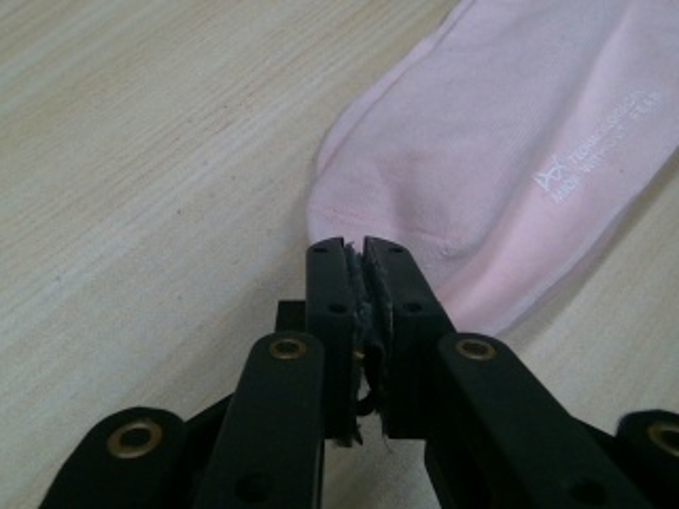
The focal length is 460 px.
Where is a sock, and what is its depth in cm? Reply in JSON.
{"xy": [491, 158], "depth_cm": 11.4}
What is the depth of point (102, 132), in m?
0.13
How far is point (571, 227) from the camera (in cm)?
11.5
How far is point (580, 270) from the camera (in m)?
0.12
